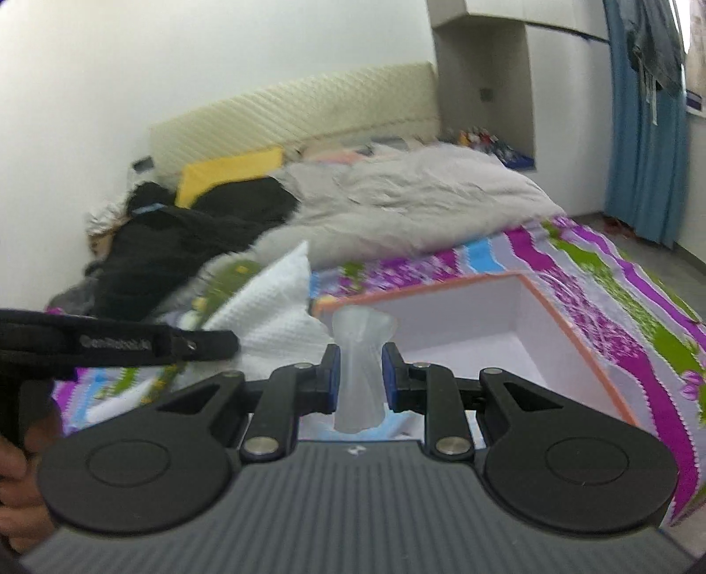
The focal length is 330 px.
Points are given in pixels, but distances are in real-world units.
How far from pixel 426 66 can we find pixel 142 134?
6.074 feet

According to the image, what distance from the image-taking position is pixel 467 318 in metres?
0.476

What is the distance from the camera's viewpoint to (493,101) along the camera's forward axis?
1.802 m

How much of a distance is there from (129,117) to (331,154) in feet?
4.857

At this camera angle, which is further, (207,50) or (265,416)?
(207,50)

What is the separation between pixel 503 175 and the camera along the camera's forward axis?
1033 millimetres

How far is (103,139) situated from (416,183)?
6.675 ft

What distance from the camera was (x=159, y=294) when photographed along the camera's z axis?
2.161 feet

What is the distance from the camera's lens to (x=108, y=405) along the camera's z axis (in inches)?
15.69

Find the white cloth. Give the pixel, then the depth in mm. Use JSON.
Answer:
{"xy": [274, 309], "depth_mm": 210}

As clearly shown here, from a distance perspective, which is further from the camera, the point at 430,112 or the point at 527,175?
the point at 430,112

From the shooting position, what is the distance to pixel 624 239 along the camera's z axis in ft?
5.342

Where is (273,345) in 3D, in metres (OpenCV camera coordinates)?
(-0.054, 0.046, 0.201)

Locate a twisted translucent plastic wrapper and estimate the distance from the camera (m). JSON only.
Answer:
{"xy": [362, 326], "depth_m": 0.147}

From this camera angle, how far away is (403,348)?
0.500 m

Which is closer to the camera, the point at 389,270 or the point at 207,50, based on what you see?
the point at 389,270

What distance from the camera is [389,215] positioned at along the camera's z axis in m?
0.766

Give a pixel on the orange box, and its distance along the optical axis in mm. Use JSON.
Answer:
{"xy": [569, 326], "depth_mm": 316}

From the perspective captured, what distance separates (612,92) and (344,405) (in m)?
2.418

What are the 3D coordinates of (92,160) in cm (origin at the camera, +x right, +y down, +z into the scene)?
(-167.4, -70.4, 146.5)
